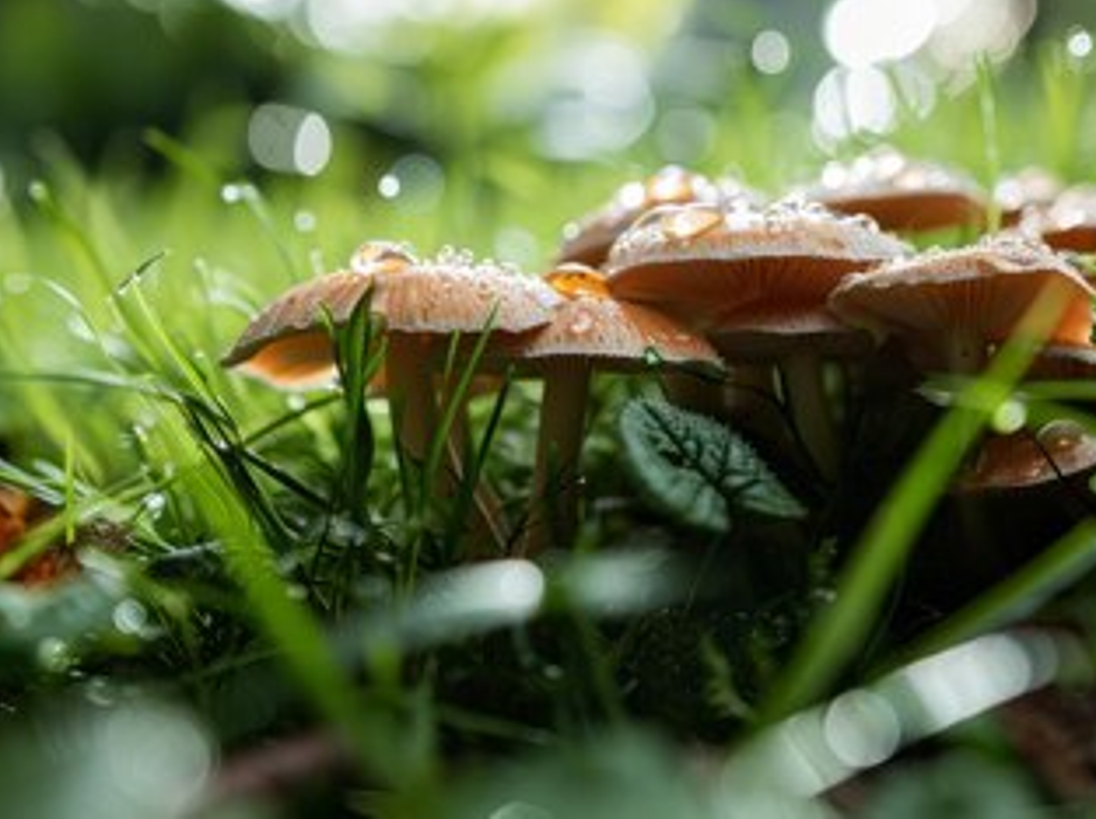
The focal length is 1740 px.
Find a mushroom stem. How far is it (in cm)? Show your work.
Position in the image: (558, 460)
Endpoints: (540, 547), (572, 365)
Size in pixels = sqrt((572 - 540)^2 + (547 - 365)^2) = 185 px
Real size: about 3.1 cm
Distance = focal length * real size / size in pixels = 1740 * 3.1 / 185 = 29.2 cm
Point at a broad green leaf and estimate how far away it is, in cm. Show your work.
Position in the image: (698, 467)
Endpoints: (618, 421), (800, 516)
Size in pixels = sqrt((800 - 618)^2 + (516 - 421)^2) = 205 px
Real size: about 3.0 cm
Distance = focal length * real size / size in pixels = 1740 * 3.0 / 205 = 25.5 cm
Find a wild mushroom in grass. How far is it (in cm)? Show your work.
Position in the image: (404, 323)
Endpoints: (222, 358), (558, 302)
Size in pixels = sqrt((558 - 222)^2 + (358 - 302)^2) = 341 px
Real size: about 5.4 cm
Distance = focal length * real size / size in pixels = 1740 * 5.4 / 341 = 27.6 cm
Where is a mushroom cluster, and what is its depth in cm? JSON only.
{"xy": [782, 320], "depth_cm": 28.3}
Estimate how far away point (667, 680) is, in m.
0.251
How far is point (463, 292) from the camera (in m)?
0.272
